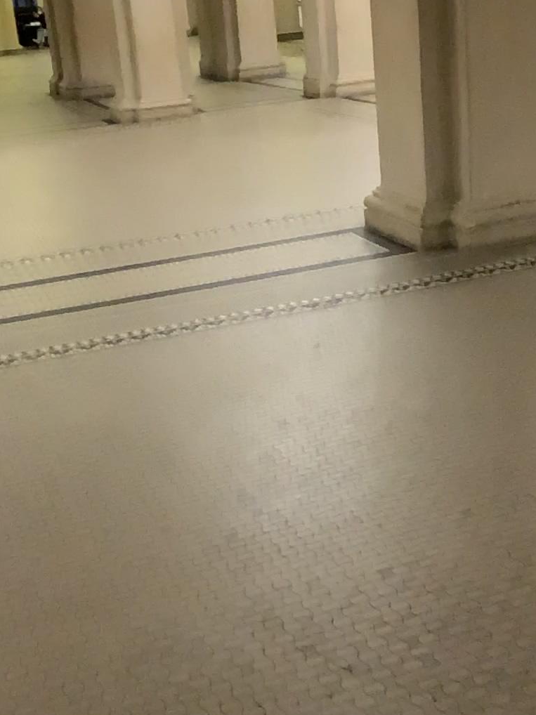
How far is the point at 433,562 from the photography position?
120 inches

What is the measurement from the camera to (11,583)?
3.15 metres

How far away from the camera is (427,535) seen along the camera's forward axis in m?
3.19

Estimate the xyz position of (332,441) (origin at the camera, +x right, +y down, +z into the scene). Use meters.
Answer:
(0.22, 0.28, 3.83)

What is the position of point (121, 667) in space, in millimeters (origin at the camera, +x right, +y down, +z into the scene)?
(-347, 736, 2713)

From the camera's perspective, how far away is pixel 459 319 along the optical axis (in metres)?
4.93

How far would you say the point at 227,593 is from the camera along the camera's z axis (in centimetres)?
300

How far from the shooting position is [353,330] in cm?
490

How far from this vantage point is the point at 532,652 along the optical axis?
8.64 ft

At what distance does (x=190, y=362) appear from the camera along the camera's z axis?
15.4 ft

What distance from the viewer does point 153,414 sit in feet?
13.8

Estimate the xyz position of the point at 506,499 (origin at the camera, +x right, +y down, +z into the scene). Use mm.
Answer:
(709, 420, 3351)
